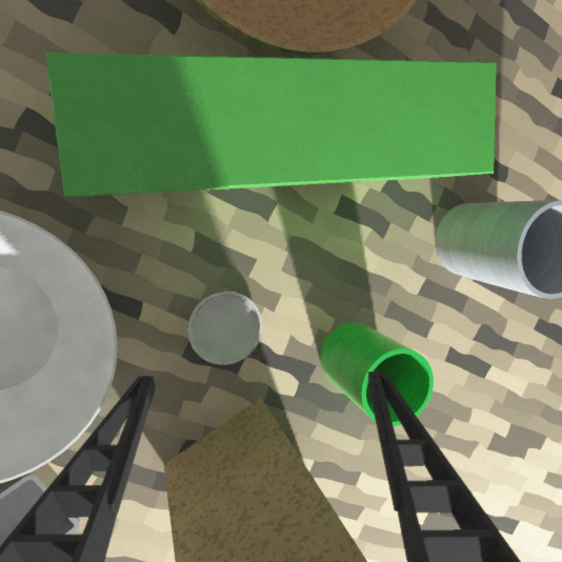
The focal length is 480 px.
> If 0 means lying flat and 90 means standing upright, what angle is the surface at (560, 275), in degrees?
89 degrees
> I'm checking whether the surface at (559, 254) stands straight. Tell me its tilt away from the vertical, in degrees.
1 degree
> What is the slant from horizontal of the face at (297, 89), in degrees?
0 degrees
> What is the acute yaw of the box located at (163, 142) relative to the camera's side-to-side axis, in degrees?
3 degrees
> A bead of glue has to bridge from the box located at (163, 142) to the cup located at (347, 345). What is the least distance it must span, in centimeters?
11cm
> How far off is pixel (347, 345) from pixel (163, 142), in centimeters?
18cm
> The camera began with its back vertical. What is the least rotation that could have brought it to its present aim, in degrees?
70 degrees
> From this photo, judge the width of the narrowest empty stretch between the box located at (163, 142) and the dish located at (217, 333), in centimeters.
7cm
